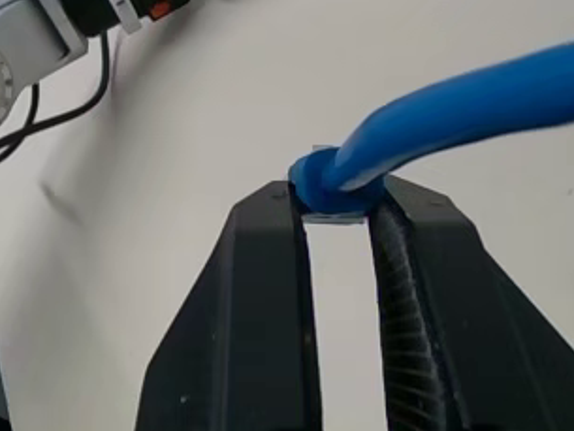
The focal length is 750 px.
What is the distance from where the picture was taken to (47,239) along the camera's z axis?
1.528 feet

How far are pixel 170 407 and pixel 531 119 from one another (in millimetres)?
39

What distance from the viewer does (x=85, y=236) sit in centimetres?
43.2

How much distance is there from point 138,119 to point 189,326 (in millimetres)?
396

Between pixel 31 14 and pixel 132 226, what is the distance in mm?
149

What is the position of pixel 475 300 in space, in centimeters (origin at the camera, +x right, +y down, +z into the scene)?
(1.7, 0.8, 7.1)

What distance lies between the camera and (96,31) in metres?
0.454

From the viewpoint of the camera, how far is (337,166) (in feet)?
0.272

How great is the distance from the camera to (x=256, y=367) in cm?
6.4

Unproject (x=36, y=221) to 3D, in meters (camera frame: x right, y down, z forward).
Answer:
(-0.168, 0.004, 0.494)

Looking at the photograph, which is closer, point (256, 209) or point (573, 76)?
point (573, 76)

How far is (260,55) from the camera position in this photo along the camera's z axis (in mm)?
388

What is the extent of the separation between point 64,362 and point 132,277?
0.058 metres

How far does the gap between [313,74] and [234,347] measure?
0.960 feet

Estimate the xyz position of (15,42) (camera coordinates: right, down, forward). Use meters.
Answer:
(-0.162, -0.103, 0.428)

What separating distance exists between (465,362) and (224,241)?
0.089 feet

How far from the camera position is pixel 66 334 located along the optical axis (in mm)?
397

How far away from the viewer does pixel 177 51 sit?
46.1 centimetres

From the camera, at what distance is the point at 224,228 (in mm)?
81
